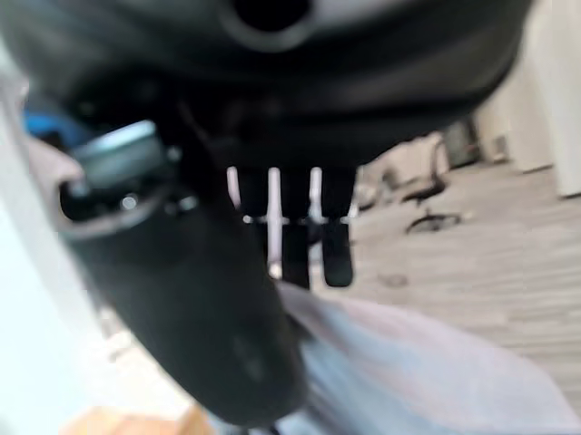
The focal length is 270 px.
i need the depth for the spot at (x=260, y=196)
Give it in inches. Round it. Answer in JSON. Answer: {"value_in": 5}
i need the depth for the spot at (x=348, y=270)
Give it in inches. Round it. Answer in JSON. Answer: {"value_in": 5}
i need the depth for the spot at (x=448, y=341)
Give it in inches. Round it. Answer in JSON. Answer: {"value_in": 6}
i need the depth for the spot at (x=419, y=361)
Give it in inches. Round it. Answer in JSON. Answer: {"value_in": 5}
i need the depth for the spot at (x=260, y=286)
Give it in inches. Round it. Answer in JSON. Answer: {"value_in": 3}
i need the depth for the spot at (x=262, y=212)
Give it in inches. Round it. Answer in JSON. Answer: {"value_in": 5}
